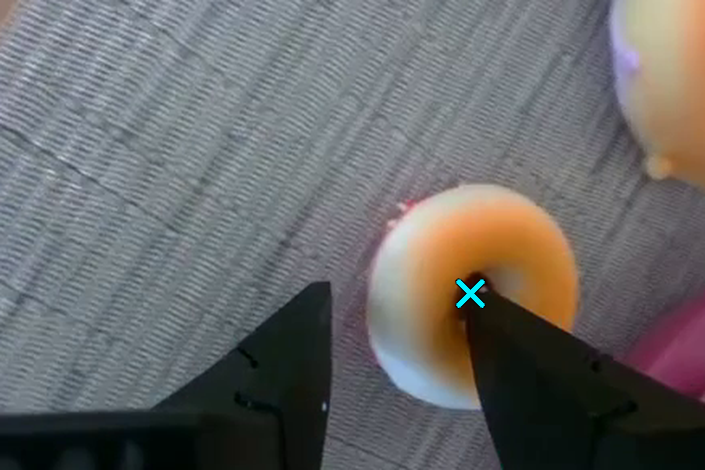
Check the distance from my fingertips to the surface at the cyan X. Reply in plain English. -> 0.013 m.
